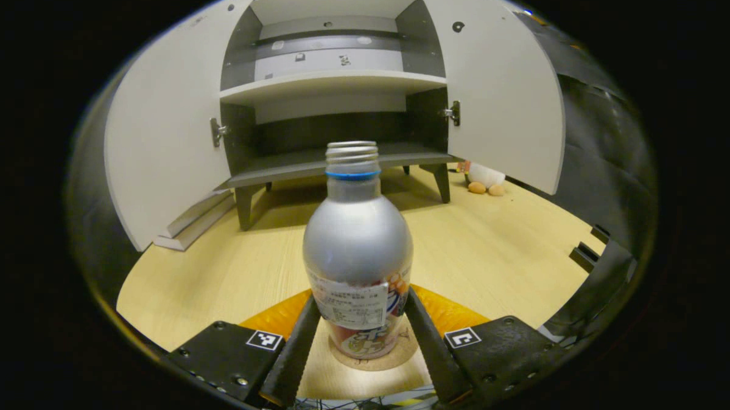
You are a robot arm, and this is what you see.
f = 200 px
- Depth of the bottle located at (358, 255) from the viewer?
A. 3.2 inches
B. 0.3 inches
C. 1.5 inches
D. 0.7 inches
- A. 3.2 inches
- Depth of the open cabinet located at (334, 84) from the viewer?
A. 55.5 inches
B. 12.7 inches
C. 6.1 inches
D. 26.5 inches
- B. 12.7 inches
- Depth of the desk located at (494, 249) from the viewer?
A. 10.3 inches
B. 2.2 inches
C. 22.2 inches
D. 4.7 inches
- A. 10.3 inches
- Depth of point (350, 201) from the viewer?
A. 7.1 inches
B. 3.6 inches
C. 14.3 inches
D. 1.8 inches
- B. 3.6 inches
